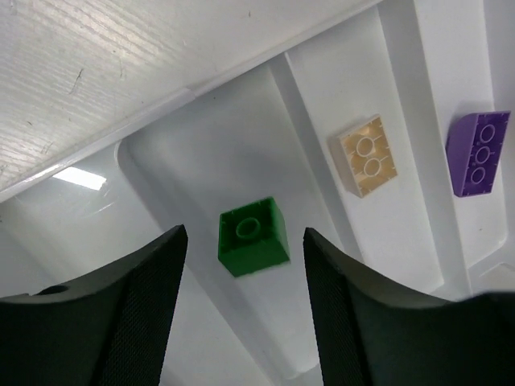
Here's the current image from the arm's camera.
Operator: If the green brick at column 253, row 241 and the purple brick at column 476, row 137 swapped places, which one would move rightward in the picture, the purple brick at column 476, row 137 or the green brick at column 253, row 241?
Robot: The green brick
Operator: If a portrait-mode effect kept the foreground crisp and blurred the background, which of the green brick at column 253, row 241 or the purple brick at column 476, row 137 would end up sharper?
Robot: The green brick
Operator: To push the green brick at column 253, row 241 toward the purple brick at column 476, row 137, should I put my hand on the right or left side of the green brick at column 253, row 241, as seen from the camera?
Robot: Left
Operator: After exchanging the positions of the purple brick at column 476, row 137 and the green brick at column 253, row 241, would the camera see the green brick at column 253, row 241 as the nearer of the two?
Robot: No
